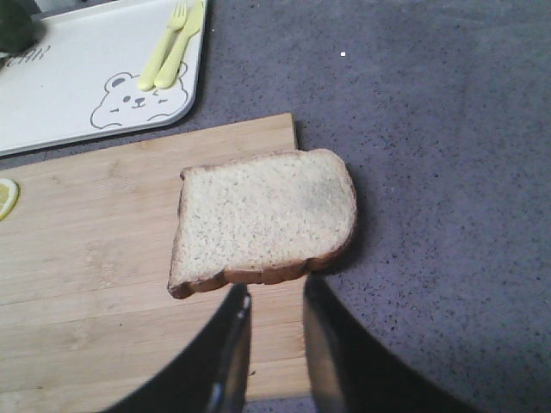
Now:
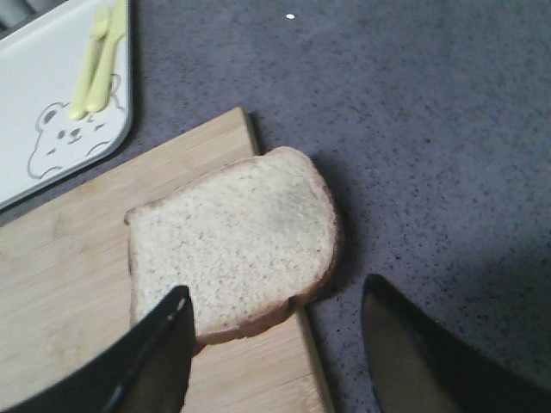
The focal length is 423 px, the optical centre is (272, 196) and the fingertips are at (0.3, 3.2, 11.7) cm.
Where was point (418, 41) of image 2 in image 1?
[443, 99]
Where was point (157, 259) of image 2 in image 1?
[204, 209]
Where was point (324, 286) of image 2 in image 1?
[336, 258]
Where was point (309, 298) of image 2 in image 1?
[322, 264]
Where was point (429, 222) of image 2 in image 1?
[424, 235]
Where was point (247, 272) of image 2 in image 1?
[277, 233]
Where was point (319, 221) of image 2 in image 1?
[342, 209]
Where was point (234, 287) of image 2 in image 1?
[265, 242]
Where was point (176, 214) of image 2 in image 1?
[225, 179]
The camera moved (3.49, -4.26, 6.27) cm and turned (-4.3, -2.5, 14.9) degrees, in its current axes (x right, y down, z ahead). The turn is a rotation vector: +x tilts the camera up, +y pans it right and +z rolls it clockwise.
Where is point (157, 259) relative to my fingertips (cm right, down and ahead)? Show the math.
Match in image 1: (204, 209)
Lens distortion: small
Corrected for the turn = (204, 209) rotated by (4.3, 2.5, -14.9) degrees = (224, 192)
Disparity in x = 224 - 157 = 67 px
Pixels from centre = 224 - 272 = -48 px
Depth = (focal length * move right - pixels from centre * move ahead) / disparity = (423 * 3.49 - (-48) * 6.27) / 67 = (1476.27 - (-300.96)) / 67 = 1777.23 / 67 = 26.5 cm
Right of the camera = (x - centre x) * depth / focal length = (157 - 272) * 26.5 / 423 = -7.2 cm
Down from the camera = (y - centre y) * depth / focal length = (259 - 196) * 26.5 / 423 = 3.9 cm
From the fingertips = (right, down, depth) - fingertips = (-7.2, 3.9, 26.5) - (0.3, 3.2, 11.7) = (-7.5, 0.7, 14.8) cm
Would the fingertips close on that exact spot? no
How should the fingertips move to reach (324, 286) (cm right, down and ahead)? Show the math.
Match in image 1: (336, 258)
Lens distortion: small
Corrected for the turn = (336, 258) rotated by (4.3, 2.5, -14.9) degrees = (364, 206)
Disparity in y = 206 - 286 = -80 px
Pixels from centre = 206 - 196 = 10 px
Depth = (focal length * move down - pixels from centre * move ahead) / disparity = (423 * (-4.26) - 10 * 6.27) / (-80) = (-1801.98 - 62.7) / (-80) = -1864.68 / (-80) = 23.3 cm
Right of the camera = (x - centre x) * depth / focal length = (324 - 272) * 23.3 / 423 = 2.9 cm
Down from the camera = (y - centre y) * depth / focal length = (286 - 196) * 23.3 / 423 = 5.0 cm
From the fingertips = (right, down, depth) - fingertips = (2.9, 5.0, 23.3) - (0.3, 3.2, 11.7) = (2.6, 1.8, 11.6) cm
Would the fingertips close on that exact spot? no
